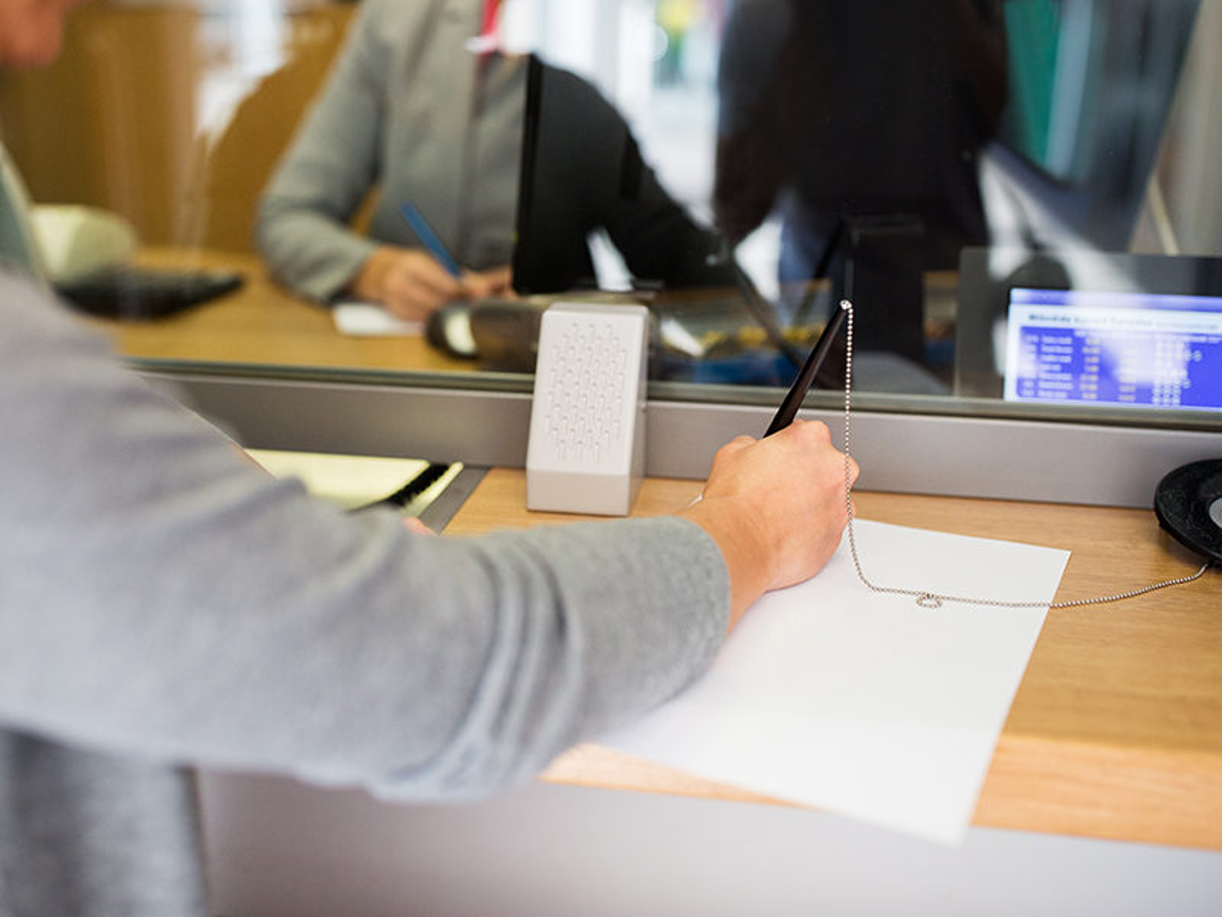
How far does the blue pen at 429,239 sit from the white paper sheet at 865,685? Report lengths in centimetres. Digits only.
104.1
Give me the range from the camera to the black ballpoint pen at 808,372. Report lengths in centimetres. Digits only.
91.9
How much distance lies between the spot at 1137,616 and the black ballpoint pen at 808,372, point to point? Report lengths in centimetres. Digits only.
24.1
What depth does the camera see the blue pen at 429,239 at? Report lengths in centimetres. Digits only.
171.5
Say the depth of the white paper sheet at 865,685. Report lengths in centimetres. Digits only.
80.4
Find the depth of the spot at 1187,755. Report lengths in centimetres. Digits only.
75.8
